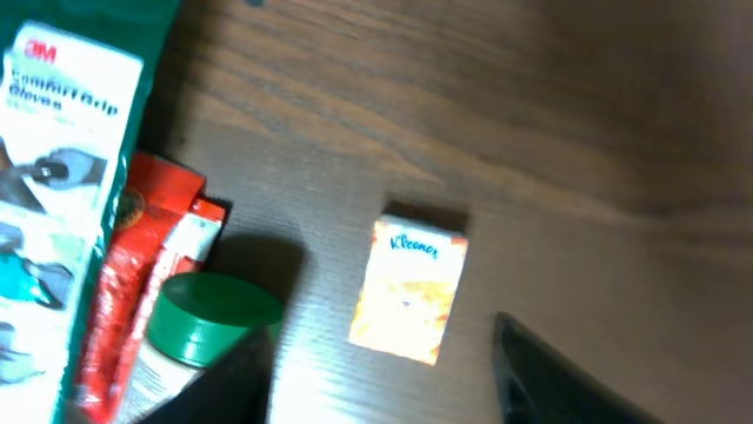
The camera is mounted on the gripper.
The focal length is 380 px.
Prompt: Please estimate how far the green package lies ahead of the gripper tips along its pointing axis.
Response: 125 millimeters

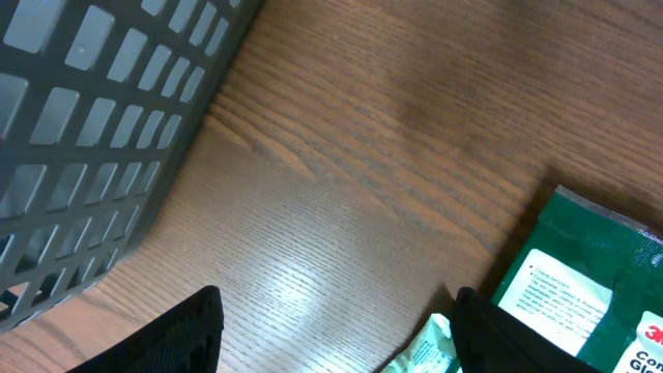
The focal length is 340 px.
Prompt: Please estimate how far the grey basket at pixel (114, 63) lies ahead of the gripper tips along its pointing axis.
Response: 94 millimeters

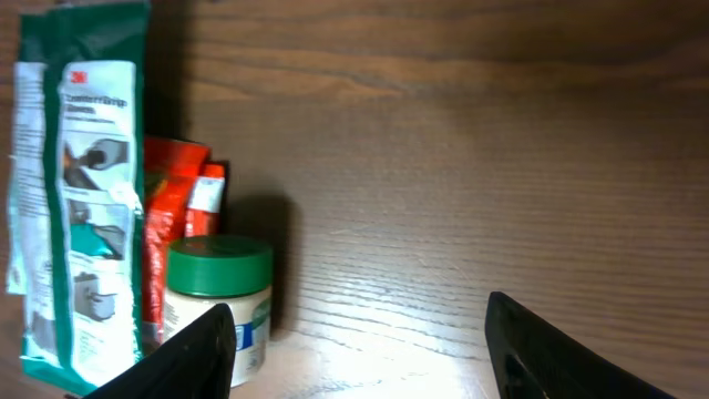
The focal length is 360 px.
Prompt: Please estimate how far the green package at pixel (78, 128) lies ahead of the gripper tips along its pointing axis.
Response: 166 millimeters

